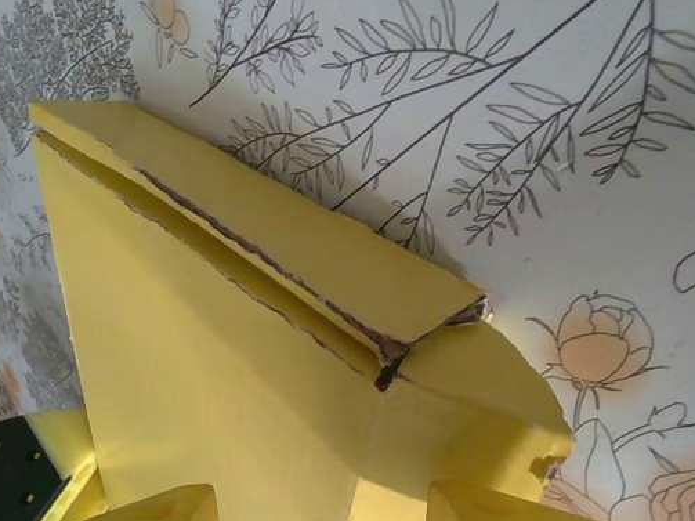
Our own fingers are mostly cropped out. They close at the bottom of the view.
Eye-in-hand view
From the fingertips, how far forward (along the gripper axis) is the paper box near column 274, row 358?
0.023 meters
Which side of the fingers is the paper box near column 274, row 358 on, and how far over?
0.009 meters left
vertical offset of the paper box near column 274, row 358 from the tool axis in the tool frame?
0.016 meters up
